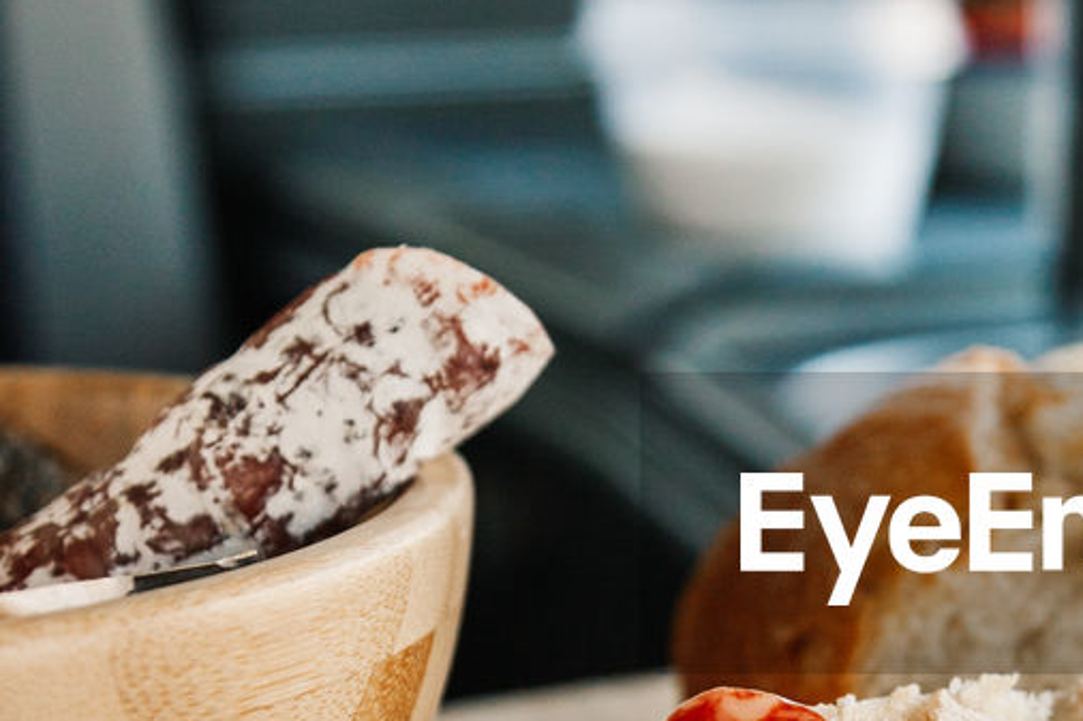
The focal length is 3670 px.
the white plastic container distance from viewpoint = 1037 millimetres
